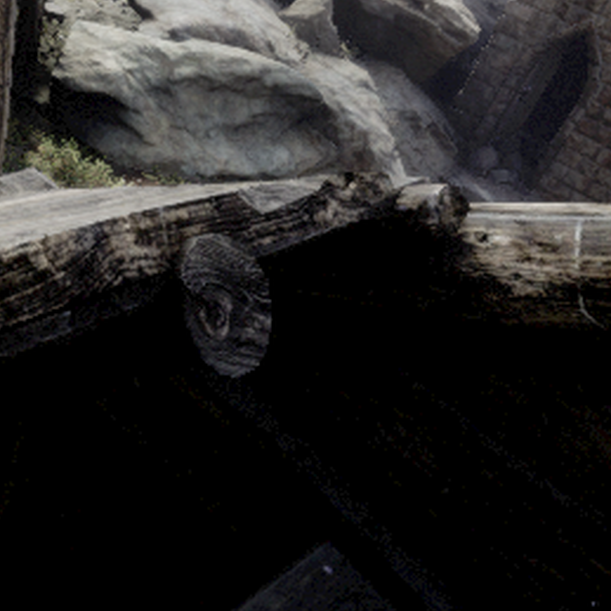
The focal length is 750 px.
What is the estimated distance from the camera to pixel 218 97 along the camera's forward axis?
1470 centimetres

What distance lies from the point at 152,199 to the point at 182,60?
12453 millimetres

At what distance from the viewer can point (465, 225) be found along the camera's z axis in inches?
88.4

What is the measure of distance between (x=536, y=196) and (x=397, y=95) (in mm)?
4758

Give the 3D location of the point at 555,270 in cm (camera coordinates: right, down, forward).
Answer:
(60, -9, 206)

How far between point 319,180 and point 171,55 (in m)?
13.1

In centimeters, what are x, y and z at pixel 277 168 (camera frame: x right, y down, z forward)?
(-68, -272, 1517)

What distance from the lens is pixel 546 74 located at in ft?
71.5

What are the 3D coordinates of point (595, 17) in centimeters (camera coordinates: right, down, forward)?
(661, -686, 1980)

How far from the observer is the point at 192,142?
14.1 meters

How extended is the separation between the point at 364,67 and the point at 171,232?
755 inches

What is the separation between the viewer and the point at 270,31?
17393 millimetres

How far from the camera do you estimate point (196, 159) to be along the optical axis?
13948mm

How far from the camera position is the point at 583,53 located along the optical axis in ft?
83.1

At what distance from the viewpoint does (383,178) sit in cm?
214

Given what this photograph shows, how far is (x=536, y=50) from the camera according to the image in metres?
20.6
